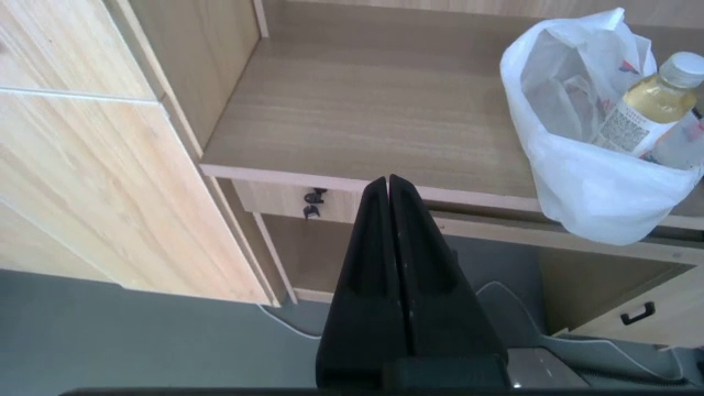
Is it more than 30 cm from the camera to the bag seen at (595, 175)? Write 1 for yes and 0 for no.
=> 1
Is it more than 60 cm from the camera to the spot at (325, 238)? Write 1 for yes and 0 for no.
=> 1
Is it more than 200 cm from the camera to the spot at (251, 36)? Write 1 for yes and 0 for no.
=> 0
Is it more than 40 cm from the camera to the spot at (594, 312)? Write 1 for yes and 0 for no.
=> 1
